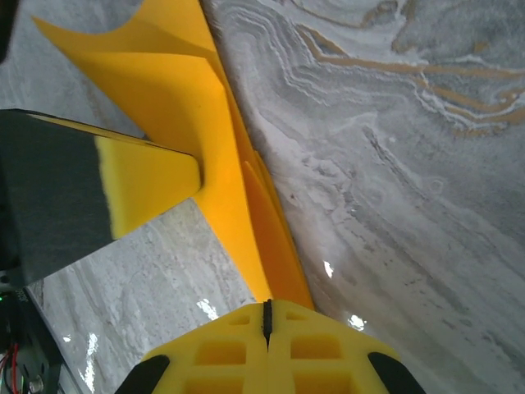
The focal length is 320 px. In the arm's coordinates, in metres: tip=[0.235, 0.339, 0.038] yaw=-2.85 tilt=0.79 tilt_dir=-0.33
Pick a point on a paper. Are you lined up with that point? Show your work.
Paper: at (233, 193)
Spot straight below the gripper: (302, 301)
Offset right in the image: about -0.029 m
Offset up in the image: about 0.037 m
Image right, in the arm's axes = (cos(yaw), sin(yaw)) = (cos(-2.85), sin(-2.85)) = (-0.958, -0.287)
Image up, in the arm's axes = (-sin(yaw), cos(yaw)) = (0.287, -0.958)
Move = offset right * image right + offset up * image up = -0.029 * (-0.958, -0.287) + 0.037 * (0.287, -0.958) = (0.038, -0.027) m
New position = tip + move = (0.235, 0.339) + (0.038, -0.027) = (0.273, 0.312) m
Length of the move = sqrt(0.038^2 + (-0.027)^2) = 0.047 m
Lined up (within 0.02 m)? 0.047 >= 0.02, so no
